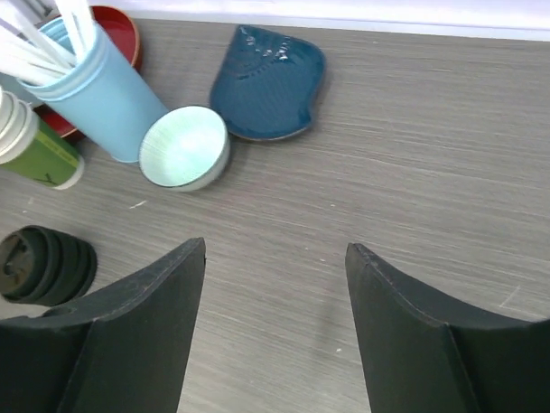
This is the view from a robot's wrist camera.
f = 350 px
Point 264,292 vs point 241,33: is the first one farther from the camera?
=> No.
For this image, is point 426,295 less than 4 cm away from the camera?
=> No.
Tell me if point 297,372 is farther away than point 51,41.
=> No.
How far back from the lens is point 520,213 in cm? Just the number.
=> 34.5
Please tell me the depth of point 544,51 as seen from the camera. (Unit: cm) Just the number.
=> 40.6
